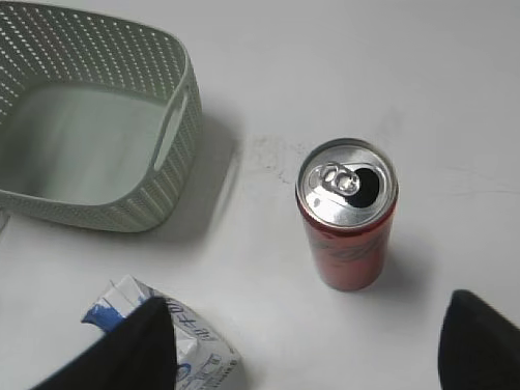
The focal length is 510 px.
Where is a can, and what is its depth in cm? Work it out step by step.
Position in the image: (347, 189)
Endpoints: (305, 227), (396, 199)
Apparent span = sqrt((396 - 305)^2 + (227 - 199)^2) = 95 px
Physical span: about 5.1 cm
Depth = focal length * physical span / apparent span = 510 * 5.1 / 95 = 27.4 cm
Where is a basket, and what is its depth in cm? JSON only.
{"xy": [91, 104], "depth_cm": 46.3}
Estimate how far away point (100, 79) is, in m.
0.456
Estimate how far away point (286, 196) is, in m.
0.423
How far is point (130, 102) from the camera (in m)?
0.461
